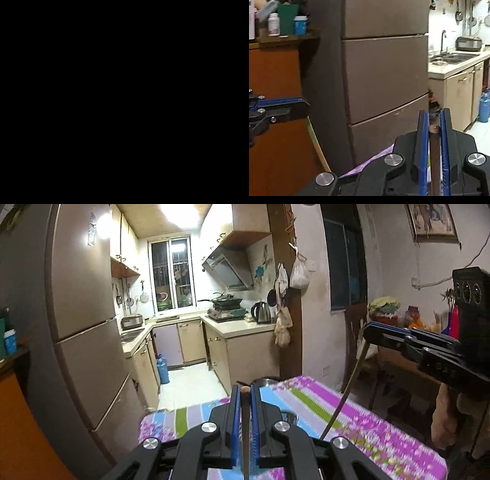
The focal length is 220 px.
Q: Tell me how far into the scene the surface at (463, 184) sits, measured from the camera. In cm, please. Leave out the unit.
A: 7.2
Q: Tell me how far into the scene the surface at (334, 92) sits, measured from the camera. In cm, please. Leave out the unit.
A: 97.1
Q: Tell me how far into the scene the surface at (431, 16) sits, measured from the camera. In cm, please. Leave out the unit.
A: 232.8
Q: Tell me how far into the scene the surface at (368, 19) sits, measured from the camera. In cm, please. Leave out the unit.
A: 86.3
Q: Tell me how far into the scene the surface at (449, 104) sits, measured from the camera. In cm, please. Leave out the unit.
A: 173.2
